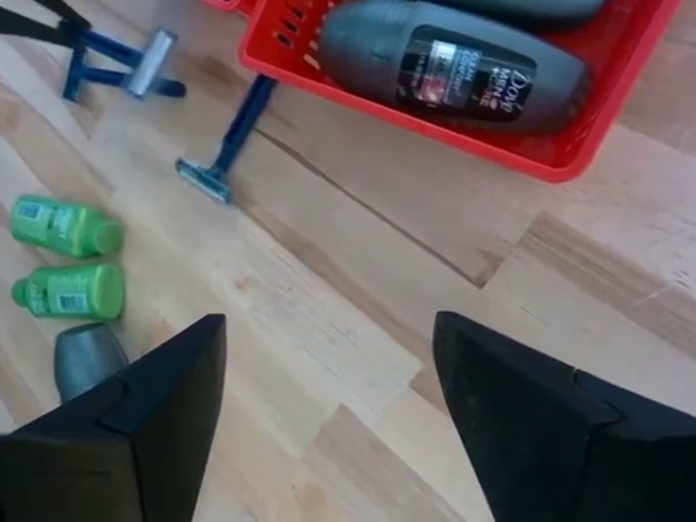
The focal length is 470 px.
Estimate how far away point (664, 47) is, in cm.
18.4
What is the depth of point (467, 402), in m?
0.090
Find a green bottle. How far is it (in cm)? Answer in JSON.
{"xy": [67, 226], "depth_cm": 31.6}
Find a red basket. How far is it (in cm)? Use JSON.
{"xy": [270, 44], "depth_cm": 22.1}
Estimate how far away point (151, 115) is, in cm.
32.0
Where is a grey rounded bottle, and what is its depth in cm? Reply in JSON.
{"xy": [428, 58], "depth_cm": 18.8}
